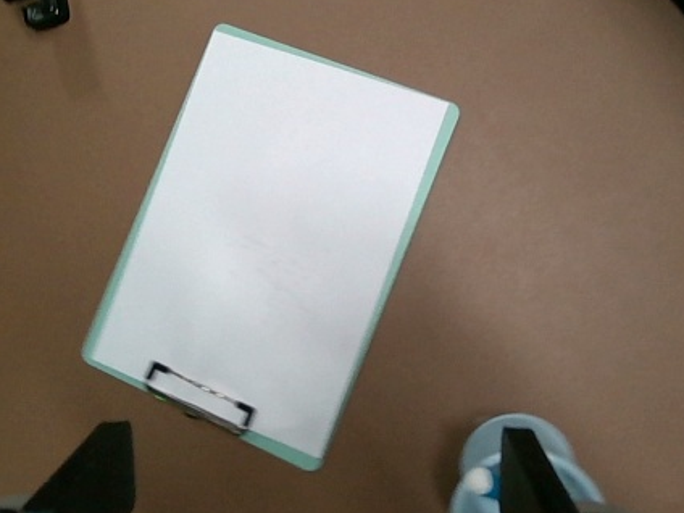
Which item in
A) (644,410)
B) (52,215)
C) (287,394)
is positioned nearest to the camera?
(644,410)

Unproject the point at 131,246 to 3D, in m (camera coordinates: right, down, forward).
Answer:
(-0.177, -0.010, 0.534)

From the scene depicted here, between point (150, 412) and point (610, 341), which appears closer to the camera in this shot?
point (610, 341)

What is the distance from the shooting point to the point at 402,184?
489mm

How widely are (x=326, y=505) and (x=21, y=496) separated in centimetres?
26.6

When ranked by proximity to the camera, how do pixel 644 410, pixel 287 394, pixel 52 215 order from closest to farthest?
1. pixel 644 410
2. pixel 287 394
3. pixel 52 215

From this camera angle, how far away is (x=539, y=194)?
0.47 meters

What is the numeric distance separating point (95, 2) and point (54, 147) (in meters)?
0.14

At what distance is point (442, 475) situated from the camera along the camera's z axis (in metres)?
0.48

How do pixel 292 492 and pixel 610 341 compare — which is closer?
pixel 610 341

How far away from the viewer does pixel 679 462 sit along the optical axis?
0.45 metres

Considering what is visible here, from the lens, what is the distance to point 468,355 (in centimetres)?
47.7

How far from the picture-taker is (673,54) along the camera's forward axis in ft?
1.48

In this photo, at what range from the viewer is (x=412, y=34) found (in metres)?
0.49

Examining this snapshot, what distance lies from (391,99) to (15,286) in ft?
1.20

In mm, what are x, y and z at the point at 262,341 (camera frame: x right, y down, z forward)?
(-63, 67, 508)

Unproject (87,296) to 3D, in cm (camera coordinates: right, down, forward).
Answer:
(-21.7, 3.3, 54.3)

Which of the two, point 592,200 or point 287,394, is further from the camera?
point 287,394

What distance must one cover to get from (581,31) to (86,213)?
437 mm

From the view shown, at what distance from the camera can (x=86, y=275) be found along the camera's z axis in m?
0.54

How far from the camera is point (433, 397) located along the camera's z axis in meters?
0.48

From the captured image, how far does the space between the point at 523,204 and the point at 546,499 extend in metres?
0.38
